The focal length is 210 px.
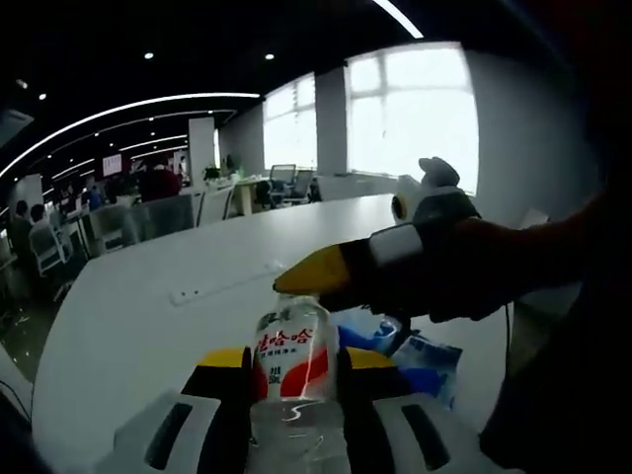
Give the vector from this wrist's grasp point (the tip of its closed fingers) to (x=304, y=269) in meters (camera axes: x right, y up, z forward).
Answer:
(0.001, 0.038, 0.008)

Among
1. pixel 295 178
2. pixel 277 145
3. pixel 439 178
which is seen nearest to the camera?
pixel 439 178

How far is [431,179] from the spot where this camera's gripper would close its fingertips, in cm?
15.7

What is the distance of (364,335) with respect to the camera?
0.850ft

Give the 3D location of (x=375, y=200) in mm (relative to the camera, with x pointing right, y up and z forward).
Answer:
(504, 356, 1447)

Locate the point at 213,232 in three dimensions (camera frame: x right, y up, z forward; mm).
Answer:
(-394, 72, 825)

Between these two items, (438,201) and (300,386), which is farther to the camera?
(438,201)

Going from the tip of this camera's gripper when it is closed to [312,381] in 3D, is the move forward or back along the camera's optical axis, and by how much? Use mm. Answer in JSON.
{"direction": "back", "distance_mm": 49}

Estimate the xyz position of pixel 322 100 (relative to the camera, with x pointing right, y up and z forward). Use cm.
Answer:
(25.6, 245.1, 279.3)

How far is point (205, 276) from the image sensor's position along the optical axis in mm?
504

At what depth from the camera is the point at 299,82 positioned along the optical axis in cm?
306.4

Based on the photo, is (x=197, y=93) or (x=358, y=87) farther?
(x=197, y=93)

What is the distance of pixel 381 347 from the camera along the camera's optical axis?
24.9cm

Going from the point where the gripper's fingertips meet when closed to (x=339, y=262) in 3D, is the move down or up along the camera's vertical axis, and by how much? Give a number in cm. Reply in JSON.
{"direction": "up", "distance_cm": 4.3}

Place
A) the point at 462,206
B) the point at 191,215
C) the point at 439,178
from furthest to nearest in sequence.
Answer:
the point at 191,215, the point at 439,178, the point at 462,206

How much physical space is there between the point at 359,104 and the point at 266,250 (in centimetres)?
292.1

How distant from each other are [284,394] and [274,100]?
198.30 inches

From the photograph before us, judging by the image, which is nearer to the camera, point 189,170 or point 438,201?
point 438,201

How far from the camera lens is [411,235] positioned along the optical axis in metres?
0.119

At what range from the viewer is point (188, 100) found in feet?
10.666

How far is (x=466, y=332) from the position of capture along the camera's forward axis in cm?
29.1

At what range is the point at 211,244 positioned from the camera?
0.707 m

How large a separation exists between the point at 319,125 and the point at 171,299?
135.73 inches

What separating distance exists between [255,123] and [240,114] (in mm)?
959

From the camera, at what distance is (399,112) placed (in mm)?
2048

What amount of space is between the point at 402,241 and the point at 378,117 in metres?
2.980

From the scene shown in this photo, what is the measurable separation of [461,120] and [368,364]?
2.609m
